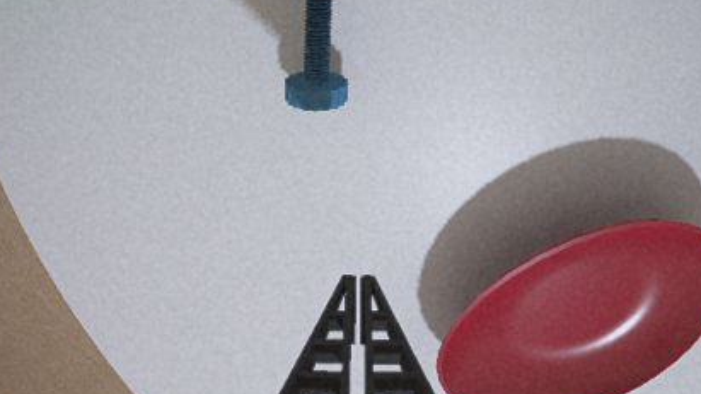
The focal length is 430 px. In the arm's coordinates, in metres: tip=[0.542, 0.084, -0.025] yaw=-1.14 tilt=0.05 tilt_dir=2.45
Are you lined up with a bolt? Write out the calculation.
Bolt: at (316, 74)
Where the gripper would land: (368, 157)
Offset right in the picture ~ -0.019 m
Offset up in the picture ~ 0.043 m
Picture right, in the arm's axes = (cos(yaw), sin(yaw)) = (cos(-1.14), sin(-1.14)) = (0.418, -0.909)
Picture up, in the arm's axes = (-sin(yaw), cos(yaw)) = (0.909, 0.418)
Move = offset right * picture right + offset up * picture up = -0.019 * (0.418, -0.909) + 0.043 * (0.909, 0.418) = (0.031, 0.035) m
Target = tip + move = (0.542, 0.084) + (0.031, 0.035) = (0.573, 0.119) m
Distance to move = sqrt(0.031**2 + 0.035**2) = 0.047 m
Lined up (within 0.02 m)? 0.047 >= 0.02, so no
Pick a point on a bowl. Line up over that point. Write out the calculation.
Bowl: at (584, 319)
Where the gripper would land: (368, 157)
Offset right in the picture ~ 0.141 m
Offset up in the picture ~ -0.109 m
Picture right, in the arm's axes = (cos(yaw), sin(yaw)) = (cos(-1.14), sin(-1.14)) = (0.418, -0.909)
Picture up, in the arm's axes = (-sin(yaw), cos(yaw)) = (0.909, 0.418)
Move = offset right * picture right + offset up * picture up = 0.141 * (0.418, -0.909) + (-0.109) * (0.909, 0.418) = (-0.040, -0.174) m
Target = tip + move = (0.542, 0.084) + (-0.040, -0.174) = (0.502, -0.090) m
Distance to move = sqrt((-0.040)**2 + (-0.174)**2) = 0.179 m
Lined up to begin with (within 0.02 m)? 0.179 >= 0.02, so no
